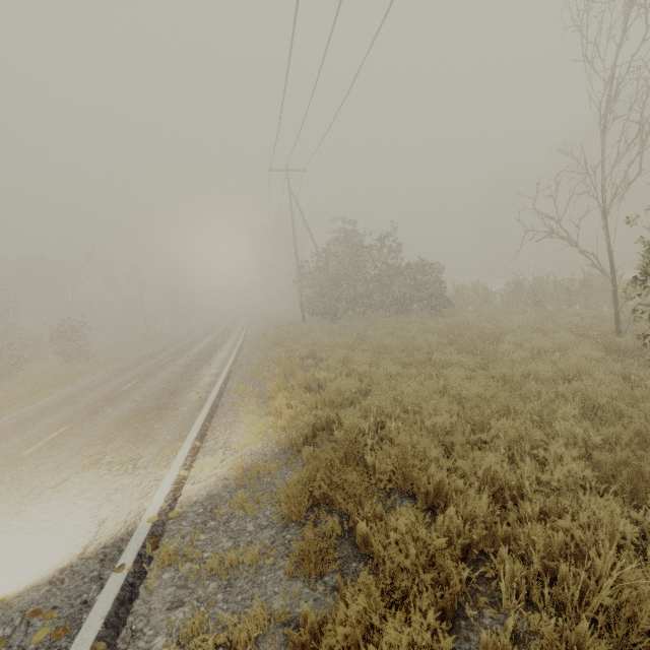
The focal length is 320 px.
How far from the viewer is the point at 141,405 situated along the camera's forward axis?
31.0 feet

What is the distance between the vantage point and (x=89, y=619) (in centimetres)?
298

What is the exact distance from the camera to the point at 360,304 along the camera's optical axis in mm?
20047

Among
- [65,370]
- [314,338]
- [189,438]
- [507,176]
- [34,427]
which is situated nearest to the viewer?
[189,438]

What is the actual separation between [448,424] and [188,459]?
459cm

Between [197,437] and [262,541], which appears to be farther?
[197,437]

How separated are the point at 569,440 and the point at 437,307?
14013 millimetres

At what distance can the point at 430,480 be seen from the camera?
3.91 meters

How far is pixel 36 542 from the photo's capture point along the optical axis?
13.4 feet

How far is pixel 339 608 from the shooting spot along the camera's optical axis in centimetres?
234

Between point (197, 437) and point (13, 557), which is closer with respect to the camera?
point (13, 557)

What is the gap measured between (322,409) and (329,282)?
647 inches

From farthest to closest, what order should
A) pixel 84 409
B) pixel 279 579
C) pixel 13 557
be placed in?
pixel 84 409 → pixel 13 557 → pixel 279 579

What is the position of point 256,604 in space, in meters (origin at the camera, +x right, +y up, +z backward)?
(-0.59, -2.41, -2.79)

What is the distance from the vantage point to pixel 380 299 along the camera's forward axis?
20562mm

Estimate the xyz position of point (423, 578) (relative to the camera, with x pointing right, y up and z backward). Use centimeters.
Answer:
(78, -202, -259)

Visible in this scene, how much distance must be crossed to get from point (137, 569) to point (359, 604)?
103 inches

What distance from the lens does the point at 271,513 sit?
4250 millimetres

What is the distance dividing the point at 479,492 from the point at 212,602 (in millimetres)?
3037

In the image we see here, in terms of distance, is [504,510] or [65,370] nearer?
[504,510]

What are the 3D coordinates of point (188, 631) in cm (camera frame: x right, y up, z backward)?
(-119, -266, -283)

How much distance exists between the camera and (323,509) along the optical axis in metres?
4.10
